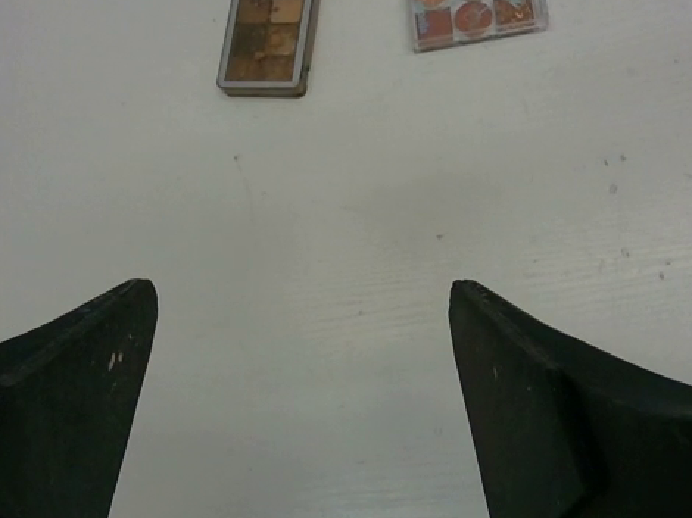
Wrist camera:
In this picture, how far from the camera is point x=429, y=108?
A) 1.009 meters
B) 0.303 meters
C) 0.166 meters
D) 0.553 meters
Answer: B) 0.303 meters
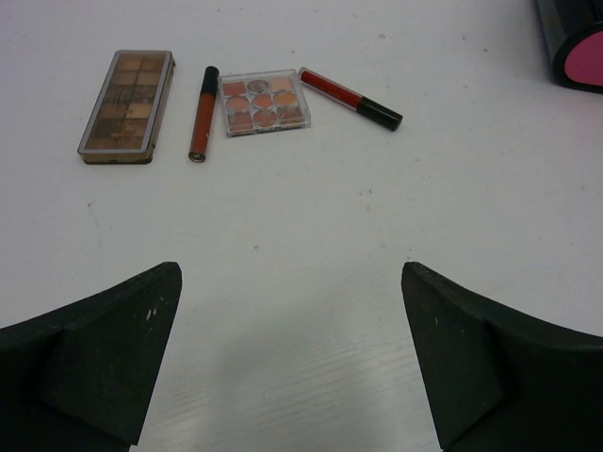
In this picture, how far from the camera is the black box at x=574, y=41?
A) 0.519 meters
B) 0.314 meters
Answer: B) 0.314 meters
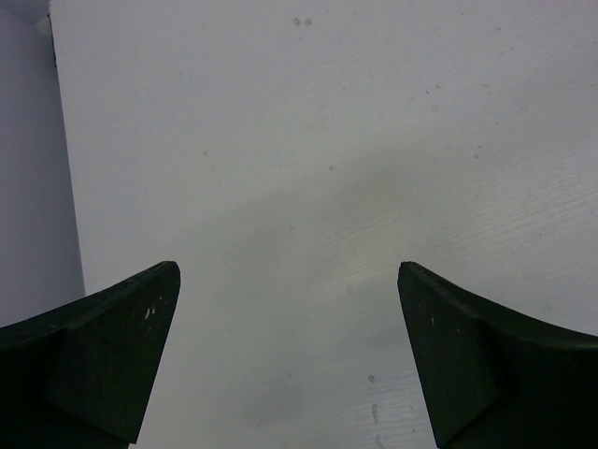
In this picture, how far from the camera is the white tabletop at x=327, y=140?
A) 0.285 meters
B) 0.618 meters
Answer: A) 0.285 meters
